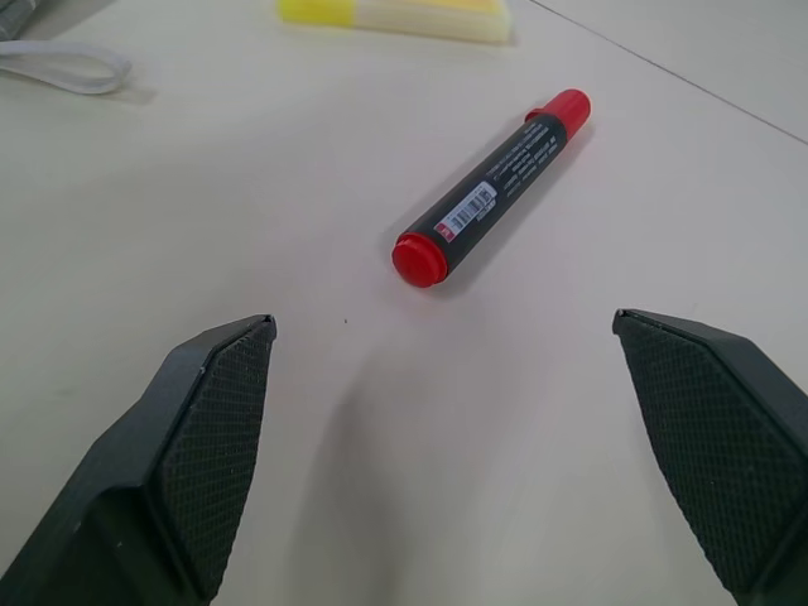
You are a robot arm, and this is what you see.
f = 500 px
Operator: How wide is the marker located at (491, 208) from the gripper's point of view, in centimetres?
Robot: I'd estimate 1.8 cm.
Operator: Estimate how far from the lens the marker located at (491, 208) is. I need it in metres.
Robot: It's 0.163 m away.
